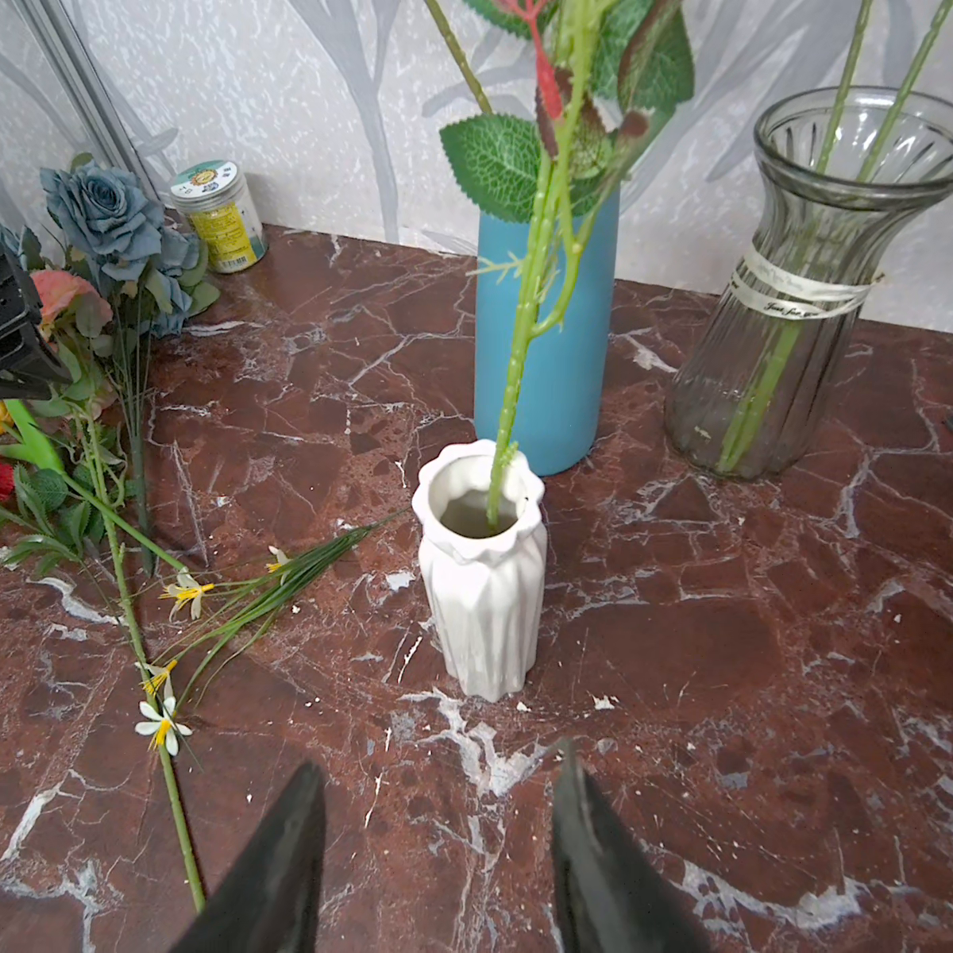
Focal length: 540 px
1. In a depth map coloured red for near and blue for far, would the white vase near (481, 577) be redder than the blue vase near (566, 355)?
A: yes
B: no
A
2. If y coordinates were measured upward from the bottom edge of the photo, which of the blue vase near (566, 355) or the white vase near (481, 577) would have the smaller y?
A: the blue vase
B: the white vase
B
